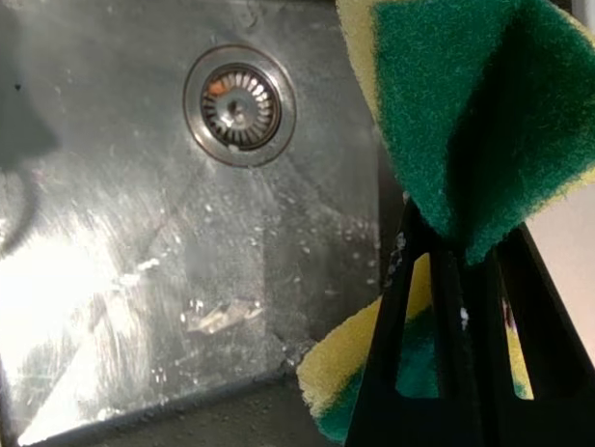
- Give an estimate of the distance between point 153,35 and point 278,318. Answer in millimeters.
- 276 mm
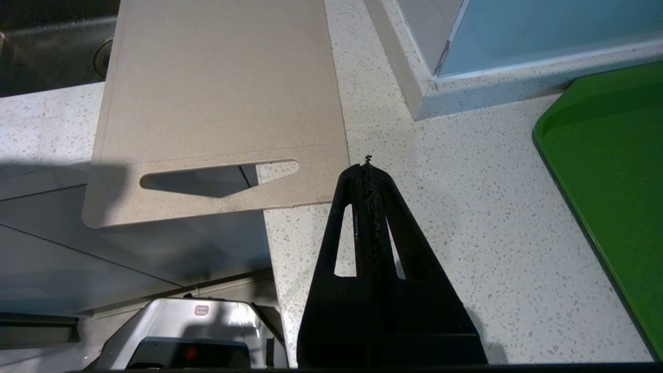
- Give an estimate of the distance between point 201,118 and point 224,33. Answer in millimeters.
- 118 mm
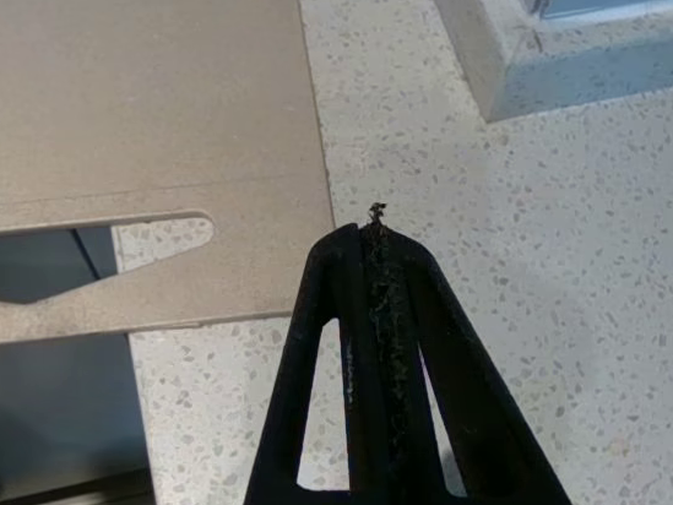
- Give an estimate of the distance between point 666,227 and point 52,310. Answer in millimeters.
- 252 mm
